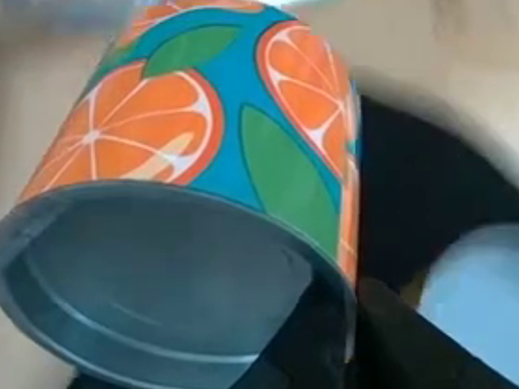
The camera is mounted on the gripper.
> Compute the depth of the orange-and-teal printed tin can at 166,239 in camera coordinates. (in centimeters) Leave out the unit.
12.3
> Would the orange-and-teal printed tin can at 166,239 make it through a 12 centimetres-wide passage?
Yes
> I'd like the real length of the orange-and-teal printed tin can at 166,239, please. (in centimeters) Leave out the unit.
8.2
